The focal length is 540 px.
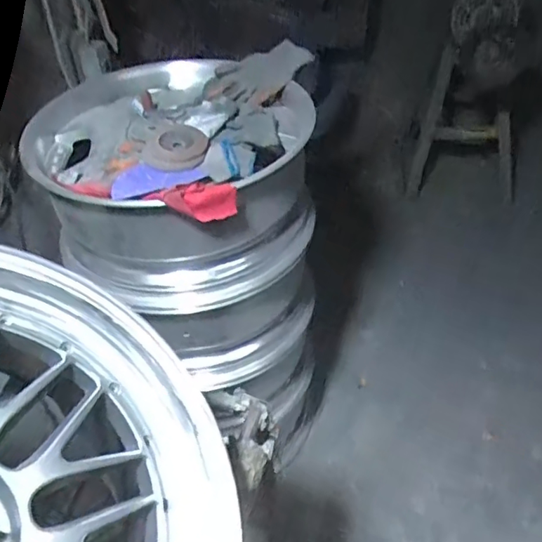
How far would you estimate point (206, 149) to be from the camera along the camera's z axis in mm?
860

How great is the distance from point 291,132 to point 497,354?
1.008 metres

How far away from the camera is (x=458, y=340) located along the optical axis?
1613mm

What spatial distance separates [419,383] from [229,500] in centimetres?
108.8

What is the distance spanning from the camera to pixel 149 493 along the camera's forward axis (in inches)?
21.30

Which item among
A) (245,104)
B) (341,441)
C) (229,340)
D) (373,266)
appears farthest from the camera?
(373,266)

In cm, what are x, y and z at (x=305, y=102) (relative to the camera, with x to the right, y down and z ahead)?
(6.2, -30.7, 99.1)

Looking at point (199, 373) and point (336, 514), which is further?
point (336, 514)

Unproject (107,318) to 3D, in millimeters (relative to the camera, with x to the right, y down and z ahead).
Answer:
(-169, 49, 560)

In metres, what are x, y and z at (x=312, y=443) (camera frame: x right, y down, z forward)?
(0.107, 0.449, 1.418)

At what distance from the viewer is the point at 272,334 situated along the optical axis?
1.100m

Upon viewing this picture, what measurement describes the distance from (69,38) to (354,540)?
1.277 metres

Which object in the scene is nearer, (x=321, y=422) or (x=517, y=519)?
(x=517, y=519)

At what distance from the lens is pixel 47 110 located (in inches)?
38.53

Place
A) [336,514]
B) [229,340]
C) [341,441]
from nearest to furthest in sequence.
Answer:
[229,340] → [336,514] → [341,441]

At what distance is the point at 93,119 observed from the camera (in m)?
0.992

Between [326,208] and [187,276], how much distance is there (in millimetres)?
1330

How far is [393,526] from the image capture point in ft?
4.024

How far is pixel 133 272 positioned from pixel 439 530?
0.892m

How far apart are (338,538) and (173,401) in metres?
0.841

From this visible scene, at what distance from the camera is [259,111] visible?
94.9 centimetres

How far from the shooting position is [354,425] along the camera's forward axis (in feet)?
4.643

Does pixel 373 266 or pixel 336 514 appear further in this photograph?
pixel 373 266
